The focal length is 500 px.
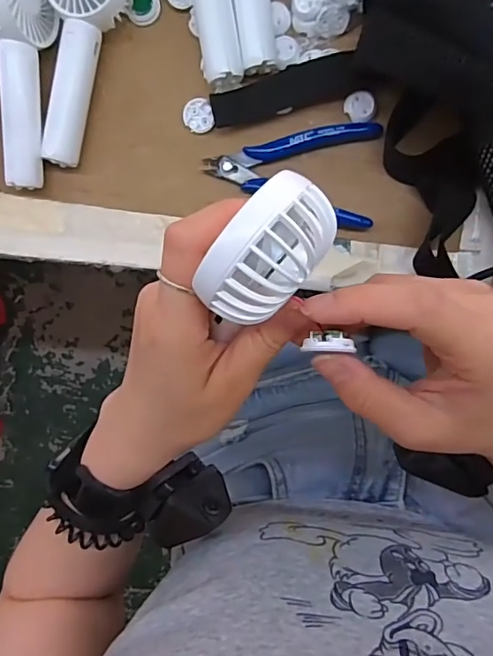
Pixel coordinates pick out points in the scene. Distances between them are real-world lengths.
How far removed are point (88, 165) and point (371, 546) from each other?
12.05 inches

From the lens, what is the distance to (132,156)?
35.6 centimetres

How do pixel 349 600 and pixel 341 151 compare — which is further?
pixel 341 151

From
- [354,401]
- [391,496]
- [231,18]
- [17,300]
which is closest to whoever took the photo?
[354,401]

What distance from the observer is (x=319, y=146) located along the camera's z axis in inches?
13.51

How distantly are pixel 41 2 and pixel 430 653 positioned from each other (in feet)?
1.416

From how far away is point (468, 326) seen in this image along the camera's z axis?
180mm

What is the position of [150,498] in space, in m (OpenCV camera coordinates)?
(-0.054, 0.097, 0.280)

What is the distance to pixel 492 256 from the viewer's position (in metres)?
0.347

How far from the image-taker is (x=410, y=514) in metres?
0.368

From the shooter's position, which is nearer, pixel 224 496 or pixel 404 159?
pixel 224 496

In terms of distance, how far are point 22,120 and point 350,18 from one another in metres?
0.228

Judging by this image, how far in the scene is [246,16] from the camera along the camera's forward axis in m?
0.327

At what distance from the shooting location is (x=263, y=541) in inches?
10.29

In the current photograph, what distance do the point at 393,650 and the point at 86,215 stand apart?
319mm

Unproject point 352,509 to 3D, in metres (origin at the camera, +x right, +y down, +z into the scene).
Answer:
(0.080, 0.136, 0.373)

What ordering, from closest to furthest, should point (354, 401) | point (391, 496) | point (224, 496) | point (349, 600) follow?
point (354, 401), point (349, 600), point (224, 496), point (391, 496)

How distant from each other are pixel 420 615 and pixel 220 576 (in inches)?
3.74

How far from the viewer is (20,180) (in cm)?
34.2

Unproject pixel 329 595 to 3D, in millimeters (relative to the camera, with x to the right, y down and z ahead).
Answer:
(39, 128, 236)

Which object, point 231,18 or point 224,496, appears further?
point 231,18

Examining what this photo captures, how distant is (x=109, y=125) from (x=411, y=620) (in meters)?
0.350

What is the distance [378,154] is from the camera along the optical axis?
0.348 m
